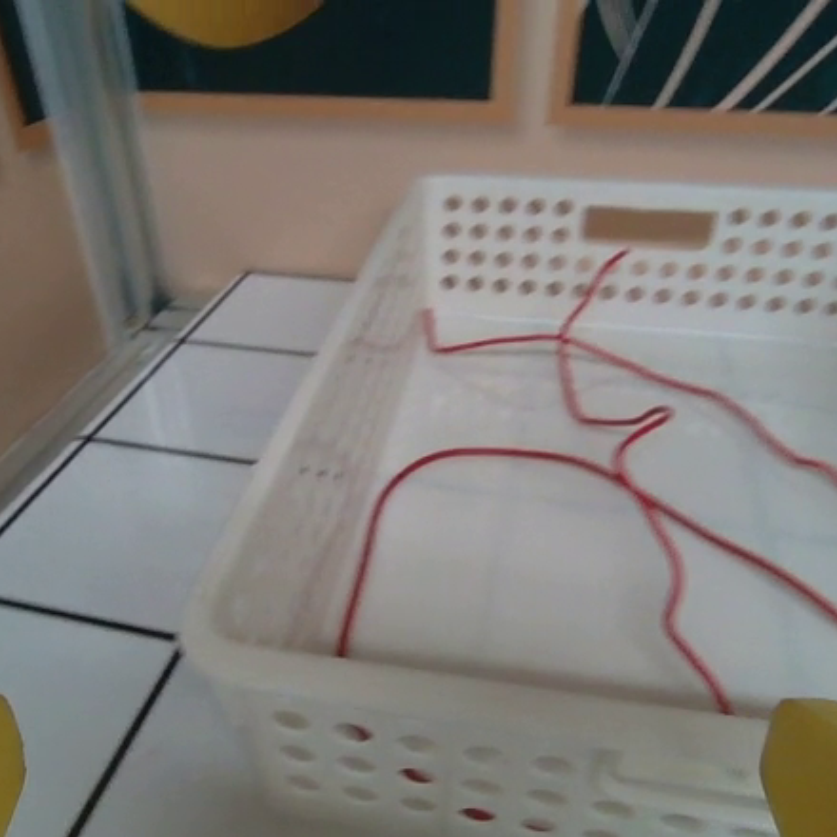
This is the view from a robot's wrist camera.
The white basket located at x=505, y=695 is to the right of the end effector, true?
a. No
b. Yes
b.
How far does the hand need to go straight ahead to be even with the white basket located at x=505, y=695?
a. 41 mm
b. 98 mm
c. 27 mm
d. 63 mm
a.
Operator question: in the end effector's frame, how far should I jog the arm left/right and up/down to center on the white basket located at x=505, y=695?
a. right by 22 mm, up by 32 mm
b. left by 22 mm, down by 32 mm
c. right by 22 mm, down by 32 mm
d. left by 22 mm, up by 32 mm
c.
